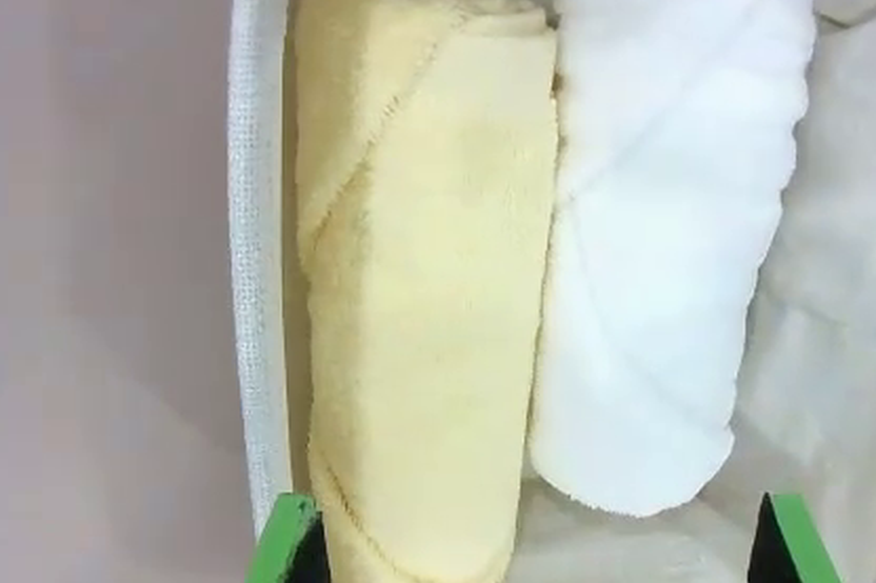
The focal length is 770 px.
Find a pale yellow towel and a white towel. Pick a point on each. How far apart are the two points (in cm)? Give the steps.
Pale yellow towel: pixel (413, 358), depth ~ 22.3 cm
White towel: pixel (666, 190), depth ~ 21.3 cm
Offset across the image ~ 8.7 cm
Depth offset = 22.3 - 21.3 = 1.0 cm
Straight-line distance = sqrt(offset across the image**2 + depth offset**2) = sqrt(8.7**2 + 1.0**2) = 8.8 cm
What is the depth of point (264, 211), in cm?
15.5
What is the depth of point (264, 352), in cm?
16.7
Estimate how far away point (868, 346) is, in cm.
28.0
